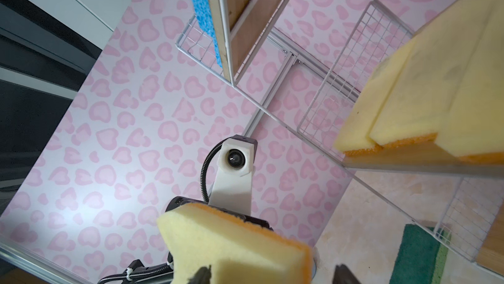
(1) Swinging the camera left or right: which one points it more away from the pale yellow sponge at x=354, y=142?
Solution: Left
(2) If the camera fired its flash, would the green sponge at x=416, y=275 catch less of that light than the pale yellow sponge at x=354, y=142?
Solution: Yes
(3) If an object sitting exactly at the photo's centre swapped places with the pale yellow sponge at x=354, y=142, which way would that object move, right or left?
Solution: Right
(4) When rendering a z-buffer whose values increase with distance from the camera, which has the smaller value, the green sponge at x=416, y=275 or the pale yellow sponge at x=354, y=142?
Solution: The pale yellow sponge
